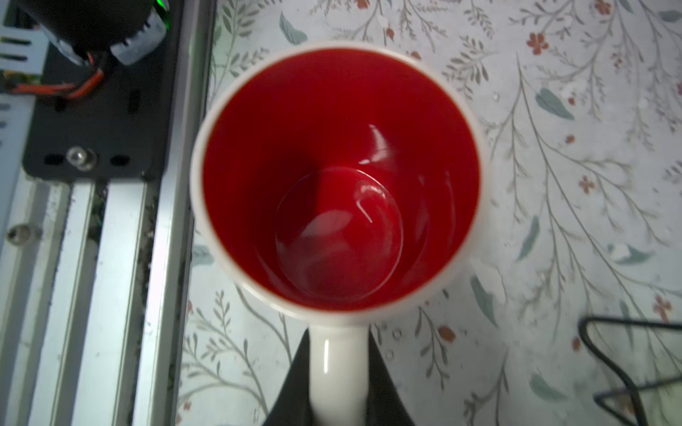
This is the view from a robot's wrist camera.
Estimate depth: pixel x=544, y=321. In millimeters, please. 151 millimeters
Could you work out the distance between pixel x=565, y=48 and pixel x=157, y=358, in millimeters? 347 millimeters
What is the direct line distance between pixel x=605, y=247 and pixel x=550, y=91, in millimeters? 112 millimeters
